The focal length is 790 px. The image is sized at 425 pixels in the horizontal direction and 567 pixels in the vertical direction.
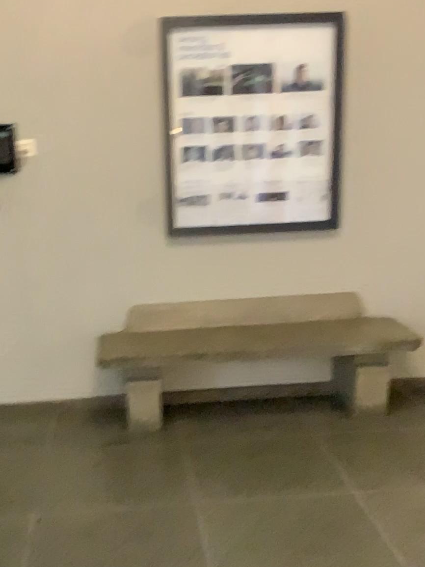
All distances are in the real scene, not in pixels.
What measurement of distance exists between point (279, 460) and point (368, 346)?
0.85m

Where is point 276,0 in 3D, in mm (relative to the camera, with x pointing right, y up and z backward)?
(329, 1477, -4240)

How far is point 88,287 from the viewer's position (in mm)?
4388

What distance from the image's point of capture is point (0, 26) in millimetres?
4081

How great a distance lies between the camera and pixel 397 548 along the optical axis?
2.91 meters

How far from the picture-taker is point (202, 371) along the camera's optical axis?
171 inches

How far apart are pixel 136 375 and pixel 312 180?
4.79 feet

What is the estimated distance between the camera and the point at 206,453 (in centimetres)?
389

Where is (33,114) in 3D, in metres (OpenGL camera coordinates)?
(-0.95, 0.90, -4.19)

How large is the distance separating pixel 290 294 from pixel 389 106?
3.81ft

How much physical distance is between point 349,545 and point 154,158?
91.0 inches

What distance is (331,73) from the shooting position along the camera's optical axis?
4.34 m

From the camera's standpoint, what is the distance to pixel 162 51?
13.8 feet

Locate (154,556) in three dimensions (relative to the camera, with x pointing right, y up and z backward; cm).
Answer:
(-22, -103, -290)

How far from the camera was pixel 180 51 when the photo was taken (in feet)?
13.8

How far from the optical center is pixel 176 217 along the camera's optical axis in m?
4.37
